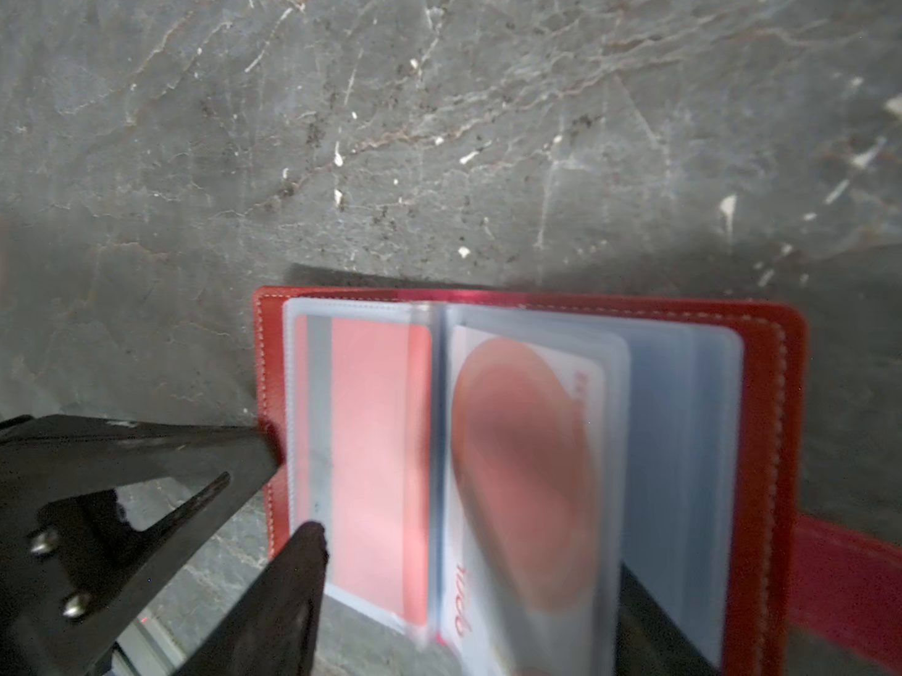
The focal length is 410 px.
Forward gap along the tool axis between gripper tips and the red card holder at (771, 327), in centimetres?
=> 1.0
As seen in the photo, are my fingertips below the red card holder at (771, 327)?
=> Yes.
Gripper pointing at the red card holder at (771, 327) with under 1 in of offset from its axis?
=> No.
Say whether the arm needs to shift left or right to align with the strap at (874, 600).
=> right
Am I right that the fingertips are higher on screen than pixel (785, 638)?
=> Yes.
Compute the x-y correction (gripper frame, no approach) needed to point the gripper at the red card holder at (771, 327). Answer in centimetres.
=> 6.6 to the right and 4.6 up
